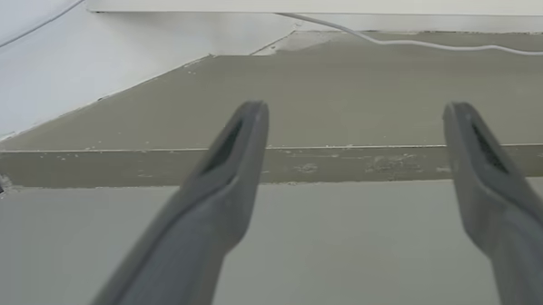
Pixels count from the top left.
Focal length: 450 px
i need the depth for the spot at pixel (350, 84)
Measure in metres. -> 0.747 m.
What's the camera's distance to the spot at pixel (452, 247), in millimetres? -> 592 mm.
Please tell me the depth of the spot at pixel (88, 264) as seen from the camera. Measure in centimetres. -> 62.5 cm.
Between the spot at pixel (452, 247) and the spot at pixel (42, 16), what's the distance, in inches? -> 24.7 in.
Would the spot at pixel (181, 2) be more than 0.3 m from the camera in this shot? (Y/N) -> Y.
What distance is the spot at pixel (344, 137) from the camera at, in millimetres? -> 654 mm.
